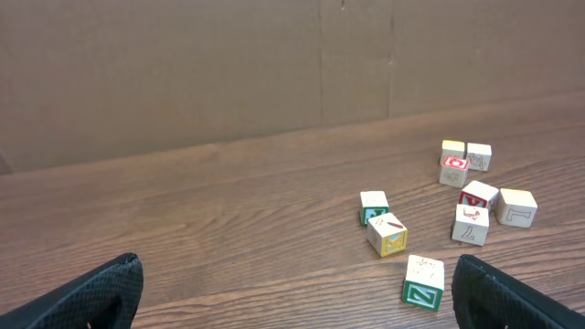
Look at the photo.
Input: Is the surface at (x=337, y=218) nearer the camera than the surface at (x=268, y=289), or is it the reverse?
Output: The surface at (x=268, y=289)
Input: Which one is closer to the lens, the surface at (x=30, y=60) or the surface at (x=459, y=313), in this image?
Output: The surface at (x=459, y=313)
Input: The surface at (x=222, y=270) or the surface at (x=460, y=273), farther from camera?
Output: The surface at (x=222, y=270)
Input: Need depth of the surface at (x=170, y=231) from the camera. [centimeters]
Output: About 37.8 centimetres
